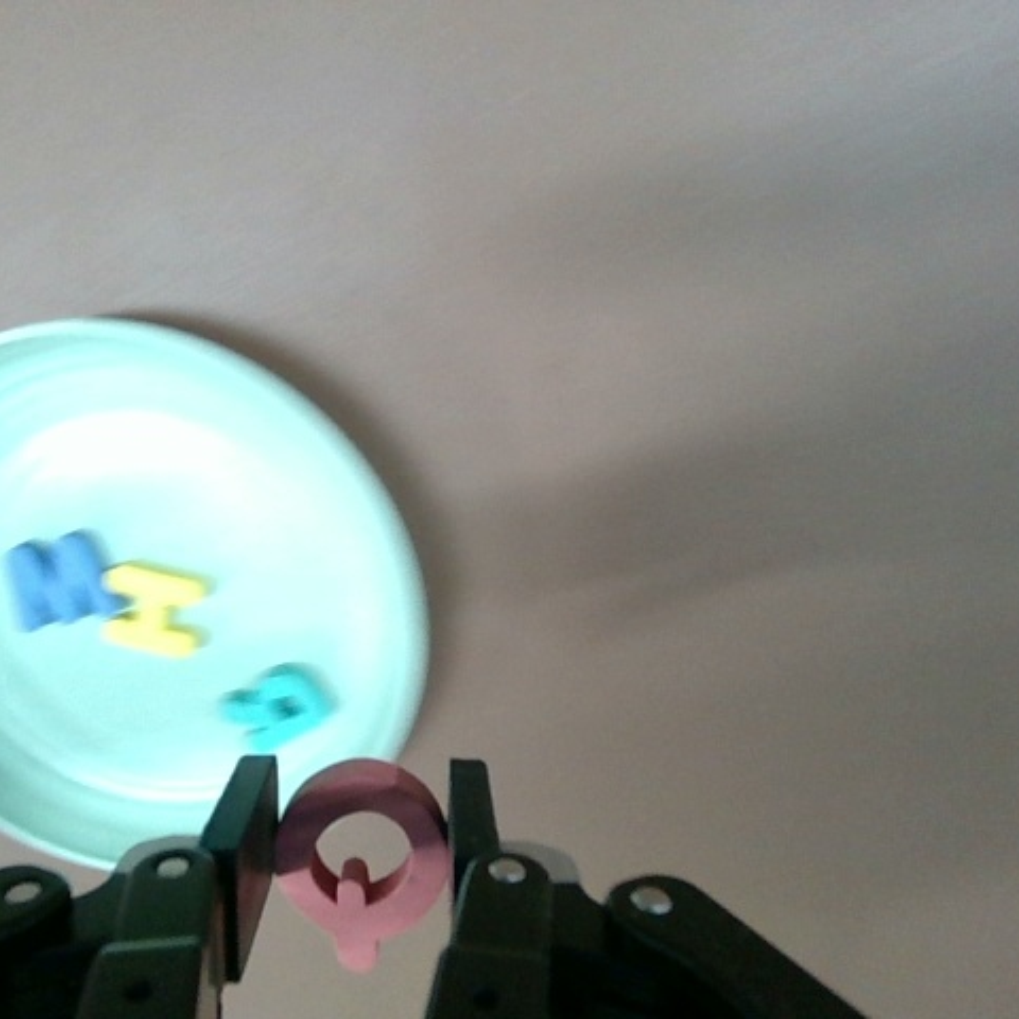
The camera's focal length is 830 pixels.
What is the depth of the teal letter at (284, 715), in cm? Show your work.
True size ≈ 2.6 cm
Edges: (262, 676), (296, 737)
Size in pixels = sqrt((296 - 262)^2 + (737 - 676)^2) = 70 px
Distance = focal length * true size / size in pixels = 830 * 2.6 / 70 = 30.8 cm
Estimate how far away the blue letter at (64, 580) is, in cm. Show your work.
True size ≈ 3.1 cm
Edges: (56, 537), (73, 622)
Size in pixels = sqrt((73 - 56)^2 + (622 - 537)^2) = 87 px
Distance = focal length * true size / size in pixels = 830 * 3.1 / 87 = 29.6 cm
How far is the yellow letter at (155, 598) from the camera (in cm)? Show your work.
True size ≈ 3.1 cm
Edges: (150, 653), (158, 568)
Size in pixels = sqrt((158 - 150)^2 + (653 - 568)^2) = 85 px
Distance = focal length * true size / size in pixels = 830 * 3.1 / 85 = 30.3 cm
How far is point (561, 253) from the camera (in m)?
0.25
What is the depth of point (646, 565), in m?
0.28
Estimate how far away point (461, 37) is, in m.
0.23
